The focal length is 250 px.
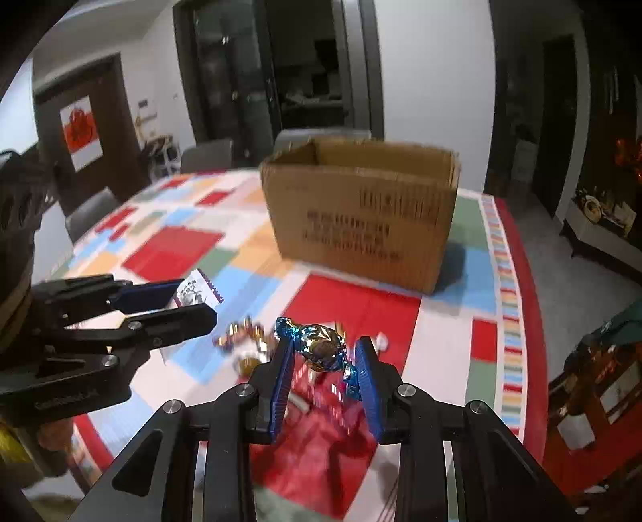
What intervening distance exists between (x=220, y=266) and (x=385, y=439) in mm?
384

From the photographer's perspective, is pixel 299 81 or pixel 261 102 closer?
pixel 261 102

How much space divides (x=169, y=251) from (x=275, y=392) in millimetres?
494

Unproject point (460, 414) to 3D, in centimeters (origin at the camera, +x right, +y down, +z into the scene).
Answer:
(4.5, 4.6, 6.4)

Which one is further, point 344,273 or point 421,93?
point 421,93

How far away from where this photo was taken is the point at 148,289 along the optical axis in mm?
130

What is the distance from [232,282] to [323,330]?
0.888 ft

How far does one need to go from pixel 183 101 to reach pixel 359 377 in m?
2.32

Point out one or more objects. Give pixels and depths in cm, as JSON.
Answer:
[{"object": "pouch", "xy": [197, 290], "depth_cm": 13.9}, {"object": "patchwork tablecloth", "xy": [180, 245], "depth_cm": 46.2}, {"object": "open cardboard box", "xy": [361, 217], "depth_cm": 26.2}]

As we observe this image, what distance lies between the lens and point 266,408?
72 millimetres

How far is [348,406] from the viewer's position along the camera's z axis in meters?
0.20

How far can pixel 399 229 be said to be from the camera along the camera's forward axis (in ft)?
0.81

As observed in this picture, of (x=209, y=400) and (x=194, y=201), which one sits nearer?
(x=209, y=400)

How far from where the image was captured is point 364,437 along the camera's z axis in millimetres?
186

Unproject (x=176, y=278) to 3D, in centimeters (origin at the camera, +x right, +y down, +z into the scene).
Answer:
(-26.0, 0.3, 38.0)

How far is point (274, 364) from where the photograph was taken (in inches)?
3.74

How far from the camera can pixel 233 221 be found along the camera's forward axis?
0.50 m

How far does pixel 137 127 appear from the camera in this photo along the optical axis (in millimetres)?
1489
